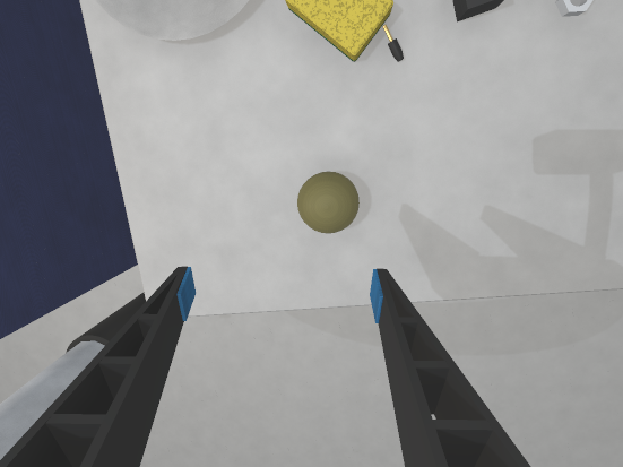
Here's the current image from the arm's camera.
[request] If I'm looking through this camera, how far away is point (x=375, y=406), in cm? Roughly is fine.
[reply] 137 cm
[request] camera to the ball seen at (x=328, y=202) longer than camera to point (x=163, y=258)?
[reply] no
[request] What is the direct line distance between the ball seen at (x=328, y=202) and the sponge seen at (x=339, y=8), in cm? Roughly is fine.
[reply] 19 cm
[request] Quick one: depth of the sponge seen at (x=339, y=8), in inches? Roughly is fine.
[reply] 15 in
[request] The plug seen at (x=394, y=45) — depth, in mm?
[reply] 409 mm
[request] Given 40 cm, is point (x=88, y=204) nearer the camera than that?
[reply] no
